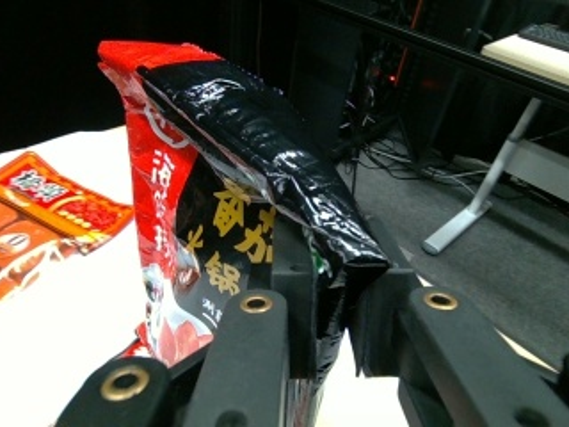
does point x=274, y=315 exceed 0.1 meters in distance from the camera Nope.
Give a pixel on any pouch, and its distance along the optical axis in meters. x=242, y=214, 0.12 meters
